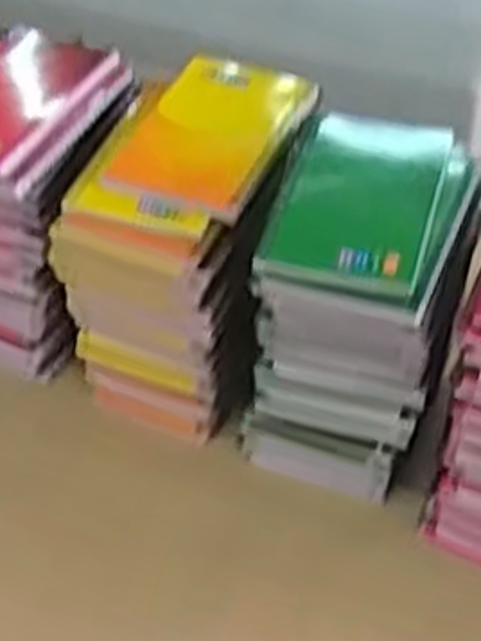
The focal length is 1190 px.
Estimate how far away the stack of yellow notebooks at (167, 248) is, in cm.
72.7
